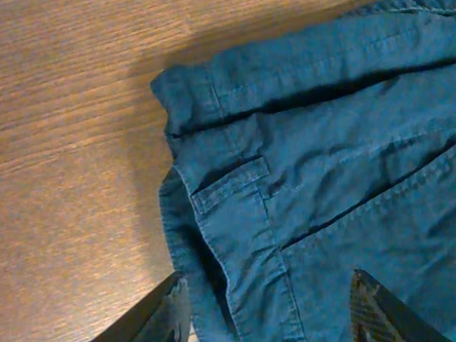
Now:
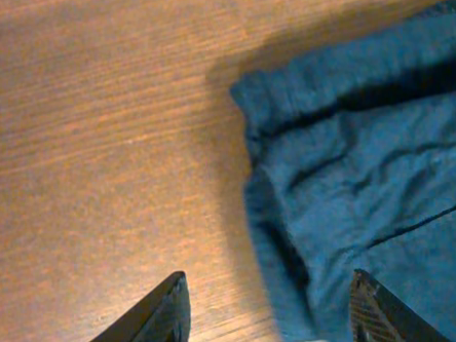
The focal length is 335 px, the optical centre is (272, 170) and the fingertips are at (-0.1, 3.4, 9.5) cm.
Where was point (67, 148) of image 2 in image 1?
[5, 156]
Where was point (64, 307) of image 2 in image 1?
[13, 322]
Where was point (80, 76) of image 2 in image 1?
[14, 79]
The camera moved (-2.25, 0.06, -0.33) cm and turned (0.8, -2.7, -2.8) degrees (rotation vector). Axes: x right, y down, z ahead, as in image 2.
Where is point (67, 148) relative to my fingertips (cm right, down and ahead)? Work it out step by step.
In image 1: (5, 156)
Lens distortion: small
Corrected for the turn = (5, 156) rotated by (-0.8, 2.7, 2.8) degrees = (31, 149)
Disparity in x = 31 − 67 = -36 px
Pixels from centre = 31 − 272 = -241 px
Depth = (focal length × move right − pixels from centre × move ahead) ÷ disparity = (335 × (-2.25) − (-241) × (-0.33)) ÷ (-36) = (-753.75 − 79.53) ÷ (-36) = -833.28 ÷ (-36) = 23.1 cm
Right of the camera ≈ -14.3 cm
Down from the camera ≈ -1.5 cm
From the fingertips = (right, down, depth) − fingertips = (-14.3, -1.5, 23.1) − (-0.1, 3.4, 9.5) = (-14.2, -4.9, 13.6) cm
Between the fingers? no
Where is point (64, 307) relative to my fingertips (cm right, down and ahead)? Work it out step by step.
In image 1: (13, 322)
Lens distortion: small
Corrected for the turn = (13, 322) rotated by (-0.8, 2.7, 2.8) degrees = (29, 310)
Disparity in x = 29 − 64 = -35 px
Pixels from centre = 29 − 272 = -243 px
Depth = (focal length × move right − pixels from centre × move ahead) ÷ disparity = (335 × (-2.25) − (-243) × (-0.33)) ÷ (-35) = (-753.75 − 80.19) ÷ (-35) = -833.94 ÷ (-35) = 23.8 cm
Right of the camera ≈ -15.0 cm
Down from the camera ≈ 9.9 cm
From the fingertips = (right, down, depth) − fingertips = (-15.0, 9.9, 23.8) − (-0.1, 3.4, 9.5) = (-14.9, 6.5, 14.3) cm
Between the fingers? no
